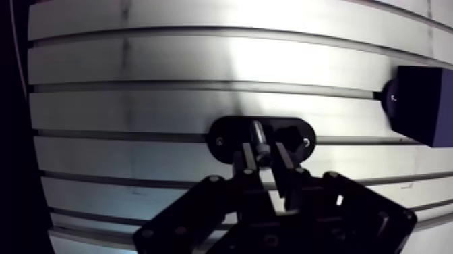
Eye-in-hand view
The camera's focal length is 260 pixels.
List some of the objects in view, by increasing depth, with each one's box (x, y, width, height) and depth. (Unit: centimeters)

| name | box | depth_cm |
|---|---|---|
| dark blue box | [390, 66, 63, 81] | 19.0 |
| black round base | [380, 79, 18, 39] | 22.8 |
| black oval plate | [206, 116, 110, 48] | 23.4 |

